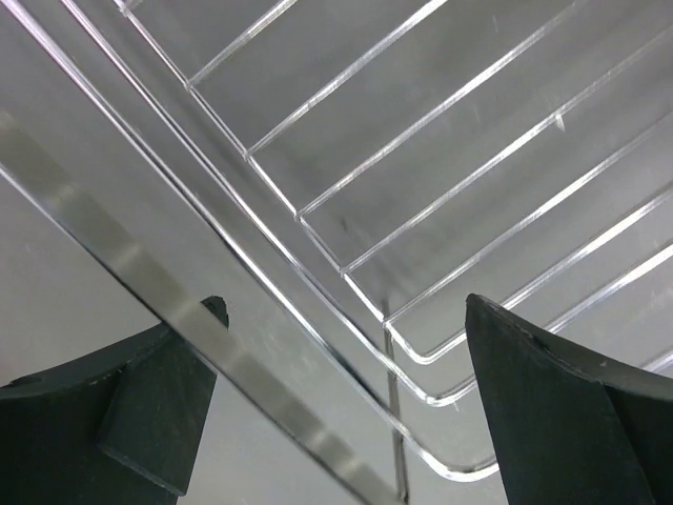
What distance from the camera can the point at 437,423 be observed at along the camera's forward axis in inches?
9.20

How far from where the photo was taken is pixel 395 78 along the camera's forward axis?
17.0 centimetres

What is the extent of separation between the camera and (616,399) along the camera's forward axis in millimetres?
64

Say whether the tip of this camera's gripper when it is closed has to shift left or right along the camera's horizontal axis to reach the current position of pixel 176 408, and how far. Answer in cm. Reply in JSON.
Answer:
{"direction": "left", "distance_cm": 4.4}

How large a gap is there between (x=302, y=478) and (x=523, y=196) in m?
0.196

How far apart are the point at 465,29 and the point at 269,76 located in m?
0.082

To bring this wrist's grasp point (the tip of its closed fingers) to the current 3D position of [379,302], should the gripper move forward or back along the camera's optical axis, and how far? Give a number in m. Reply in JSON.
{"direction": "forward", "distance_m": 0.055}

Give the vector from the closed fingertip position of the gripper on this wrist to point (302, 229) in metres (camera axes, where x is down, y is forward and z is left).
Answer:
(-0.030, 0.038, 0.019)

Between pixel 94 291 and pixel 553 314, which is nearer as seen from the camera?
pixel 94 291

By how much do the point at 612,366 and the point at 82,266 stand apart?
0.653 feet

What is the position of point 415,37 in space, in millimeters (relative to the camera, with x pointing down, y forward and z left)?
(-88, 166, -30)

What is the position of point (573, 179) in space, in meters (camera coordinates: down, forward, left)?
(-0.035, 0.193, -0.110)

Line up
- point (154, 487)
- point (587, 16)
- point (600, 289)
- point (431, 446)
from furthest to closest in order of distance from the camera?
point (431, 446)
point (600, 289)
point (587, 16)
point (154, 487)

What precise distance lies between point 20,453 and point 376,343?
167 millimetres

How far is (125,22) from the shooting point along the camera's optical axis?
0.503 feet

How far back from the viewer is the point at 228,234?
0.606 ft

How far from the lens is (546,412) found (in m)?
0.087

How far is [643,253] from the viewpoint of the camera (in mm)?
210

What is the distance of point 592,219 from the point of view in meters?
0.201

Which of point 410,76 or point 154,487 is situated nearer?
point 154,487

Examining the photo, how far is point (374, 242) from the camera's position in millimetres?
193

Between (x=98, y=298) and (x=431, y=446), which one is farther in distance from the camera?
(x=431, y=446)

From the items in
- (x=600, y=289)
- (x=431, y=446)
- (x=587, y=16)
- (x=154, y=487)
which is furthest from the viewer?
(x=431, y=446)

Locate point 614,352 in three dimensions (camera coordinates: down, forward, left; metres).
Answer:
(0.057, 0.230, -0.154)

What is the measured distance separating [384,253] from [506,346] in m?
0.093

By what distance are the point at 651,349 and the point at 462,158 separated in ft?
0.538

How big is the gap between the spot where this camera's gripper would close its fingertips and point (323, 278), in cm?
4.9
